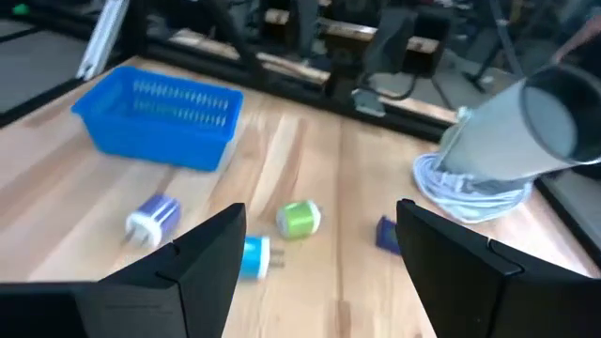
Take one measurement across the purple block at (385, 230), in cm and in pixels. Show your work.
Real size ≈ 3.6 cm
Opposite edges: (383, 217), (388, 250)
Size in the image = √((388 - 383)² + (250 - 217)²) = 33 px
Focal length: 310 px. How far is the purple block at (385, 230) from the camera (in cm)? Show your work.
Distance = focal length × real size / size in the image = 310 × 3.6 / 33 = 33.8 cm
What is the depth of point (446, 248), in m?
0.08
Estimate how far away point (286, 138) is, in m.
0.44
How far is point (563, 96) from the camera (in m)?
0.34
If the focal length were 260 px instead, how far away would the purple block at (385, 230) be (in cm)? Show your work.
Distance = focal length × real size / size in the image = 260 × 3.6 / 33 = 28.4 cm
